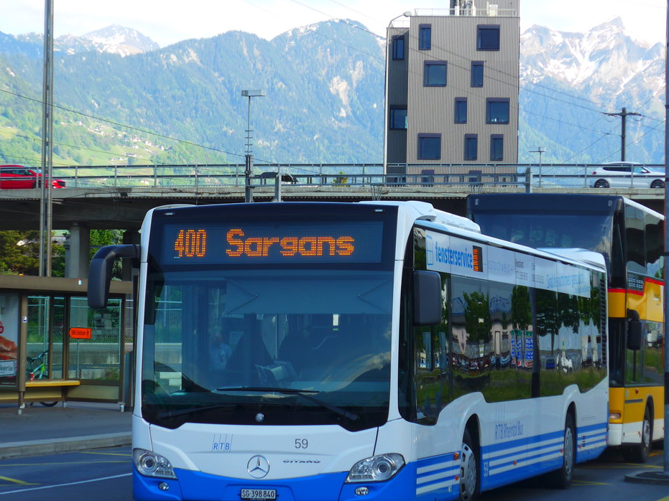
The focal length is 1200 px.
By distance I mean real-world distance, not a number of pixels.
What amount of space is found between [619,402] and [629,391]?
16.4 inches

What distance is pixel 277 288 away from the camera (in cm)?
1017

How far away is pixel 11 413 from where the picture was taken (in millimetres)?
25022

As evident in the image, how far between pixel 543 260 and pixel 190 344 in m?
5.95

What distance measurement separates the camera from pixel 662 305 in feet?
70.3

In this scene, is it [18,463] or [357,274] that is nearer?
[357,274]

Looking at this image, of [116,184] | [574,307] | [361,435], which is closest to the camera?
[361,435]

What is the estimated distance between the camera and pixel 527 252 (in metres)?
13.9

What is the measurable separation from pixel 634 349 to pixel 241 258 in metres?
10.2

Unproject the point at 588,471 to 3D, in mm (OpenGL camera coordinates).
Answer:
(3787, -3301, -17936)

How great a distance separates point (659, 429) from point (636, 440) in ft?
5.64

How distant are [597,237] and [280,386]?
10036 millimetres

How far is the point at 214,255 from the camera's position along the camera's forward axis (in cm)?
1039

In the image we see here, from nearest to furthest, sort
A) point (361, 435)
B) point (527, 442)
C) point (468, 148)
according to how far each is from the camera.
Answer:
point (361, 435)
point (527, 442)
point (468, 148)

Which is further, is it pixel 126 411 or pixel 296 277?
pixel 126 411

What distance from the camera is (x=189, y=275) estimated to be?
10.4m

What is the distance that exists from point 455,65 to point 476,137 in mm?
4784

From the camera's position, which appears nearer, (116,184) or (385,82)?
(116,184)

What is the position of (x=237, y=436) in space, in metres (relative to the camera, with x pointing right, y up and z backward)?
(-0.80, -1.53, -9.88)

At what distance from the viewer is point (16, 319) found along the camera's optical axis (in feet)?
83.4

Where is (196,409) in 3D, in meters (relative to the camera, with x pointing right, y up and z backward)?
(-1.16, -1.33, -10.03)

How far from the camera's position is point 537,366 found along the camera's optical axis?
46.6ft

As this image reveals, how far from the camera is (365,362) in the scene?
32.7 feet
